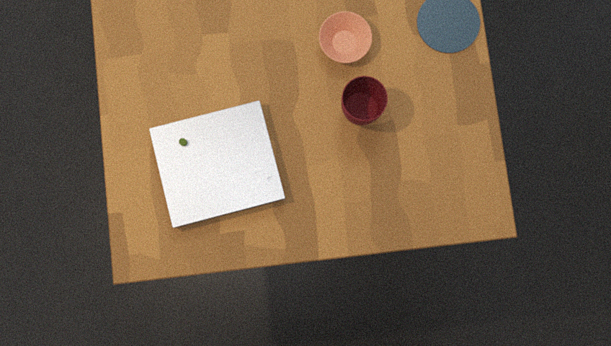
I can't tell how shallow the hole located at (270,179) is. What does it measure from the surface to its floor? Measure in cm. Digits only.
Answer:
0.7
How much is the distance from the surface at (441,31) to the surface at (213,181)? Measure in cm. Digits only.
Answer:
42.1
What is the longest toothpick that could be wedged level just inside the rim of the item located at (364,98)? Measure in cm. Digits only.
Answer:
6.4
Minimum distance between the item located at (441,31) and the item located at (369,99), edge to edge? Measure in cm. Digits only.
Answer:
11.9
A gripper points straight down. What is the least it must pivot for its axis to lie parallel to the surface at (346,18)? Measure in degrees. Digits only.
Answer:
39
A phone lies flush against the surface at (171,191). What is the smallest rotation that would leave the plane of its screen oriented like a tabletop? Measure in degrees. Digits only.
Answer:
0
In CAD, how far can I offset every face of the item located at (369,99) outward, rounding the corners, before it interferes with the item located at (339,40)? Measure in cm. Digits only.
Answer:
3.8
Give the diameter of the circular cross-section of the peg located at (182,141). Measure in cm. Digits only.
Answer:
1.2
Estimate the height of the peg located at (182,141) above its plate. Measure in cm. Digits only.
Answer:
1.0
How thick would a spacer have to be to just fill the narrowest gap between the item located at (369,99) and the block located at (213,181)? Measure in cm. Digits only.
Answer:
11.5
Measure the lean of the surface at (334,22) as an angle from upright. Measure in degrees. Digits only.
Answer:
39
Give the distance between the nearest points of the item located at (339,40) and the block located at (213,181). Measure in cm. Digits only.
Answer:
12.2
